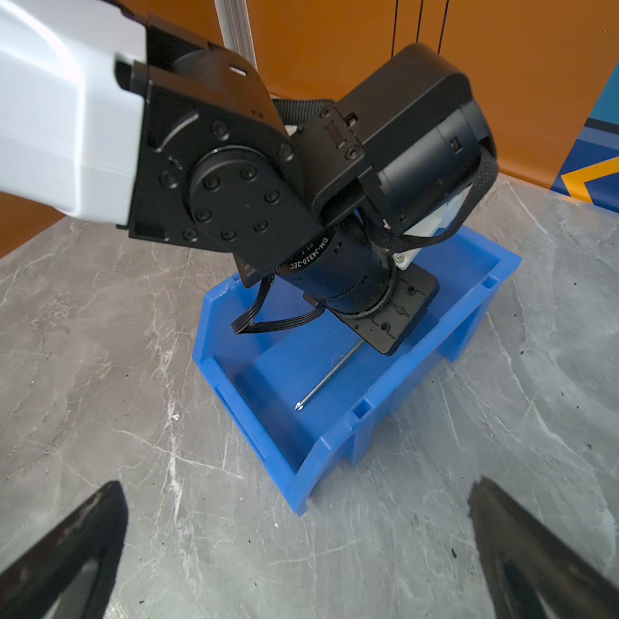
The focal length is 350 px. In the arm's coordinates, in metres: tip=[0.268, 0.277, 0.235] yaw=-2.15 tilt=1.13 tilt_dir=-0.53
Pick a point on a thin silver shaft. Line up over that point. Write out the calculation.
Thin silver shaft: at (329, 375)
Going straight down, the gripper lands at: (329, 555)
Offset right in the image ≈ 0.008 m
Offset up in the image ≈ 0.141 m
Image right, in the arm's axes = (cos(yaw), sin(yaw)) = (cos(-2.15), sin(-2.15)) = (-0.547, -0.837)
Image up, in the arm's axes = (-sin(yaw), cos(yaw)) = (0.837, -0.547)
Move = offset right × image right + offset up × image up = 0.008 × (-0.547, -0.837) + 0.141 × (0.837, -0.547) = (0.114, -0.084) m
Target = tip + move = (0.268, 0.277) + (0.114, -0.084) = (0.382, 0.193) m
Distance to move = √(0.114² + (-0.084)²) = 0.142 m
Lined up before moving (within 0.02 m)? 0.142 ≥ 0.02, so no
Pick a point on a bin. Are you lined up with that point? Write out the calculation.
Bin: at (328, 456)
Going straight down, the gripper lands at: (329, 555)
Offset right in the image ≈ 0.006 m
Offset up in the image ≈ 0.040 m
Image right, in the arm's axes = (cos(yaw), sin(yaw)) = (cos(-2.15), sin(-2.15)) = (-0.547, -0.837)
Image up, in the arm's axes = (-sin(yaw), cos(yaw)) = (0.837, -0.547)
Move = offset right × image right + offset up × image up = 0.006 × (-0.547, -0.837) + 0.040 × (0.837, -0.547) = (0.030, -0.027) m
Target = tip + move = (0.268, 0.277) + (0.030, -0.027) = (0.298, 0.250) m
Distance to move = √(0.030² + (-0.027)²) = 0.040 m
Lined up (within 0.02 m)? 0.040 ≥ 0.02, so no
